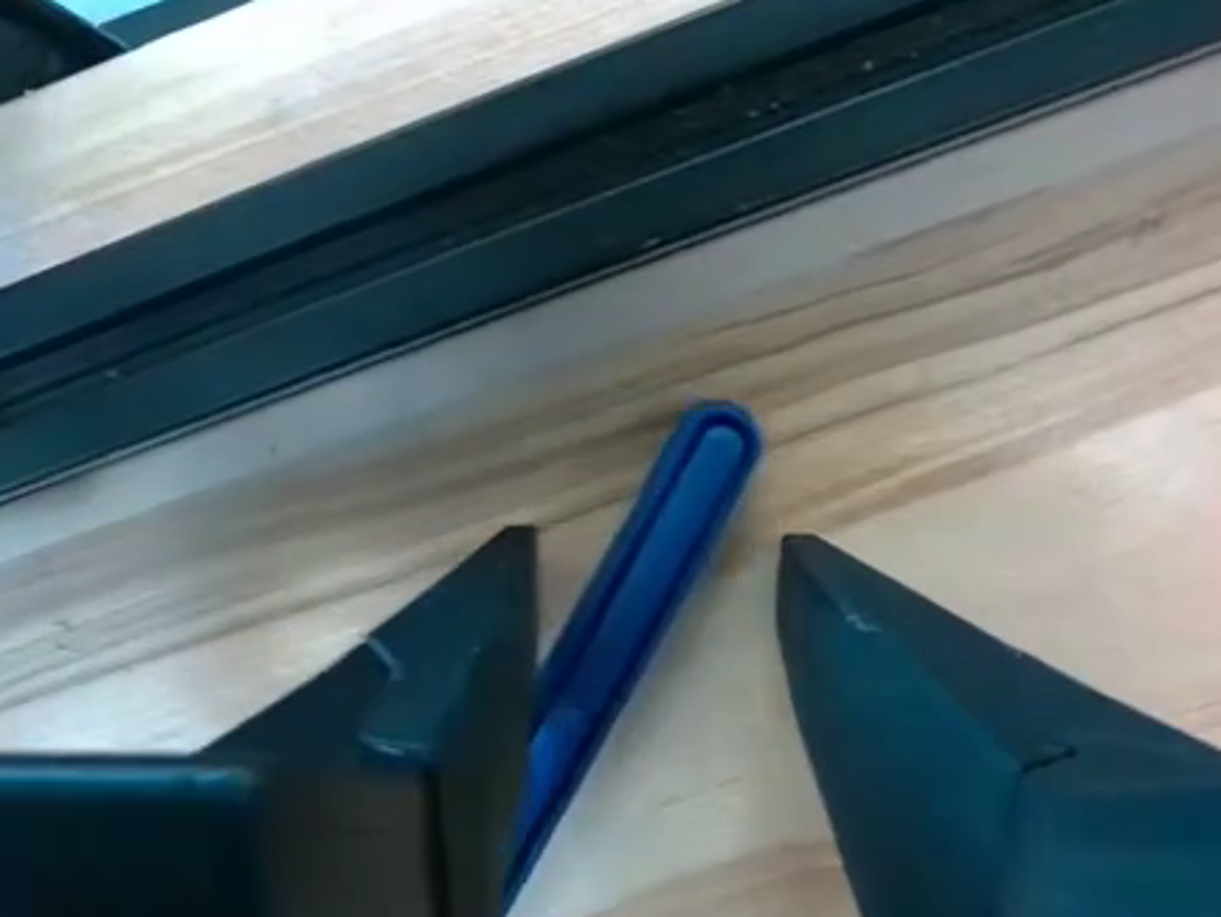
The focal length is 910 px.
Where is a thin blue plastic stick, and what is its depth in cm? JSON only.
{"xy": [642, 578], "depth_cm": 10.2}
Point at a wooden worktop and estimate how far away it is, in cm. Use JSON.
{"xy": [1135, 395], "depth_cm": 10.0}
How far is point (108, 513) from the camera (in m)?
0.108
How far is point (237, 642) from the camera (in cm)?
10.9
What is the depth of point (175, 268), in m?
0.085
